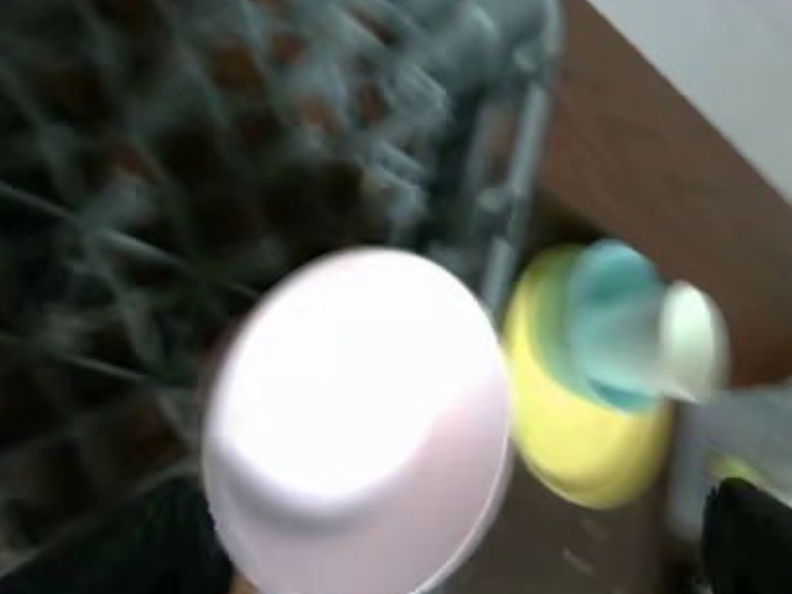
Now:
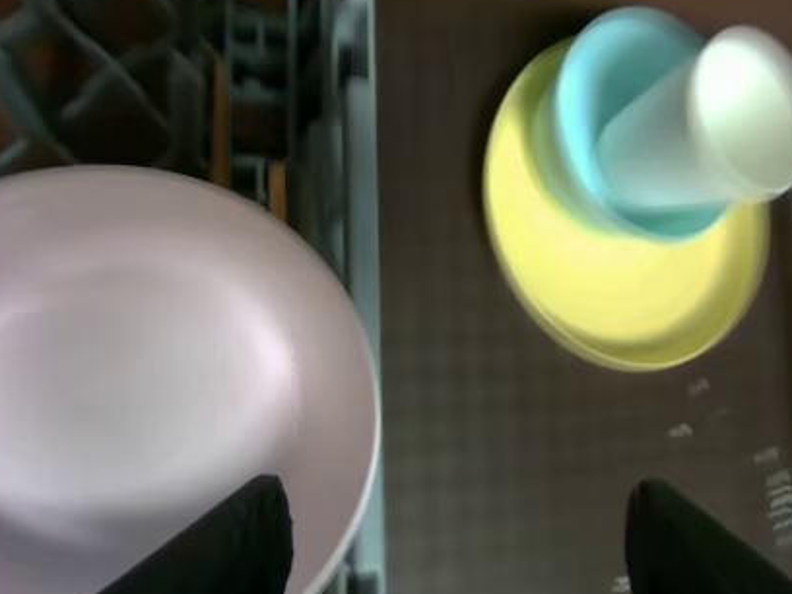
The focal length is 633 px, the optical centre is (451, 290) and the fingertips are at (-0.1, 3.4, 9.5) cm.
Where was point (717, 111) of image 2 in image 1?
[679, 331]
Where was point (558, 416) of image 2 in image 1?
[505, 516]
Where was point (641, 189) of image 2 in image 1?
[603, 368]
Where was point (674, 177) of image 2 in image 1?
[629, 366]
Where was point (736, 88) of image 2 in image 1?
[689, 320]
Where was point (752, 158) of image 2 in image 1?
[687, 369]
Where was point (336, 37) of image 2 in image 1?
[482, 205]
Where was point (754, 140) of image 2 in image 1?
[691, 358]
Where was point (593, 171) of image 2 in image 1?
[578, 345]
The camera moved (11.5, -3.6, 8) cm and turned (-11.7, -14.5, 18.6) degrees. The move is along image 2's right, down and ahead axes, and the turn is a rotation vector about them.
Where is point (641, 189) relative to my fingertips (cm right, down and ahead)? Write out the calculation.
In image 1: (603, 368)
Lens distortion: small
Corrected for the turn = (603, 368) rotated by (11.7, 14.5, -18.6) degrees = (784, 155)
Shift in x = 784 − 641 = 143 px
Pixels from centre = 784 − 451 = 333 px
Depth = (focal length × move right − pixels from centre × move ahead) / shift = (633 × 11.5 − 333 × 8) / 143 = (7279.5 − 2664) / 143 = 4615.5 / 143 = 32.3 cm
Right of the camera = (x − centre x) × depth / focal length = (641 − 451) × 32.3 / 633 = 9.7 cm
Down from the camera = (y − centre y) × depth / focal length = (189 − 290) × 32.3 / 633 = -5.2 cm
From the fingertips = (right, down, depth) − fingertips = (9.7, -5.2, 32.3) − (-0.1, 3.4, 9.5) = (9.8, -8.6, 22.8) cm
Would closing now pinch that exact spot? no
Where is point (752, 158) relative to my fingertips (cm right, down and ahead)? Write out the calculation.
In image 1: (687, 369)
Lens distortion: small
Corrected for the turn = (687, 369) rotated by (11.7, 14.5, -18.6) degrees = (887, 122)
Shift in x = 887 − 752 = 135 px
Pixels from centre = 887 − 451 = 436 px
Depth = (focal length × move right − pixels from centre × move ahead) / shift = (633 × 11.5 − 436 × 8) / 135 = (7279.5 − 3488) / 135 = 3791.5 / 135 = 28.1 cm
Right of the camera = (x − centre x) × depth / focal length = (752 − 451) × 28.1 / 633 = 13.4 cm
Down from the camera = (y − centre y) × depth / focal length = (158 − 290) × 28.1 / 633 = -5.9 cm
From the fingertips = (right, down, depth) − fingertips = (13.4, -5.9, 28.1) − (-0.1, 3.4, 9.5) = (13.5, -9.3, 18.6) cm
Would closing now pinch that exact spot? no
